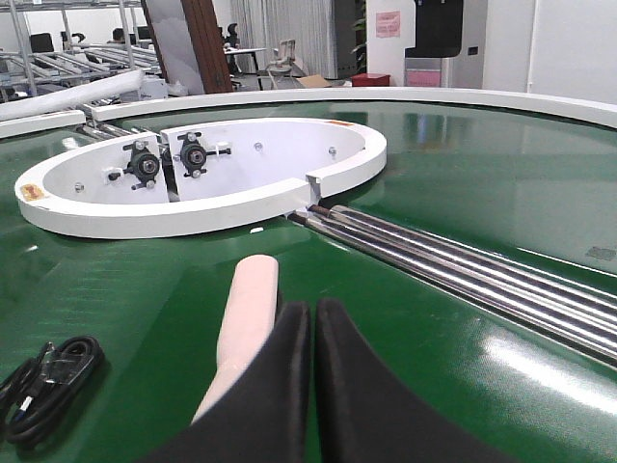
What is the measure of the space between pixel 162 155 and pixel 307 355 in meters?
1.039

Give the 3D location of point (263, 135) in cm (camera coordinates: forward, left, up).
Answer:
(113.1, 10.9, 19.0)

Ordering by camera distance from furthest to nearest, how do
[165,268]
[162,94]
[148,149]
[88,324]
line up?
[162,94] → [148,149] → [165,268] → [88,324]

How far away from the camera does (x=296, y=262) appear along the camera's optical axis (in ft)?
1.745

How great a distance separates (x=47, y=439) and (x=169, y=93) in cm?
193.7

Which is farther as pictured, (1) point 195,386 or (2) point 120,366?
(2) point 120,366

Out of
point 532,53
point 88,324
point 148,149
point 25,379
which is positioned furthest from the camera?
point 532,53

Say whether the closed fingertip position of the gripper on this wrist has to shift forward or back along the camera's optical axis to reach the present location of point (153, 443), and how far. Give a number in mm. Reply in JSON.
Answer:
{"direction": "forward", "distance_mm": 192}

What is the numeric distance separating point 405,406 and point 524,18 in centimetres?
362.6

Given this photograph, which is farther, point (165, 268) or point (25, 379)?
point (165, 268)

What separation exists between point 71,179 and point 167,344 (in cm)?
60.0

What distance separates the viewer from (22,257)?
58.9 centimetres

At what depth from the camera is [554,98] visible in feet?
3.838

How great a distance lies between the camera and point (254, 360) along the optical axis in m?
0.087

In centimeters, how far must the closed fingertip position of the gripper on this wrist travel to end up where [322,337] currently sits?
2.2

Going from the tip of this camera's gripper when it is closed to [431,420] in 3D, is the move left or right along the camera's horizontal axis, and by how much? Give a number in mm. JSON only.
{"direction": "right", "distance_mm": 17}

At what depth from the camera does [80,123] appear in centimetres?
143.6

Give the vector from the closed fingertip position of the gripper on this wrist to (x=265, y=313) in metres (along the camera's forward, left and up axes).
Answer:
(0.224, 0.032, -0.041)

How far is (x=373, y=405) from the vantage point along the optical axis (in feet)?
0.236

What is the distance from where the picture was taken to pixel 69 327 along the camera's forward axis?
443 mm

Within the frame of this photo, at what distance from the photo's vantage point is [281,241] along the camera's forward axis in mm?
584

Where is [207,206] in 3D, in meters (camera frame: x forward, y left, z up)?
(0.608, 0.130, 0.011)

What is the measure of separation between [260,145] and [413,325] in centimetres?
80.0

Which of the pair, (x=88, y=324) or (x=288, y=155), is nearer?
(x=88, y=324)

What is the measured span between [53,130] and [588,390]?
4.729 feet

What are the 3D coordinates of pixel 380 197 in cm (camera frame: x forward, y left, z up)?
(71.9, -10.6, 2.7)

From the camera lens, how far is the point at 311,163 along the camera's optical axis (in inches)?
43.03
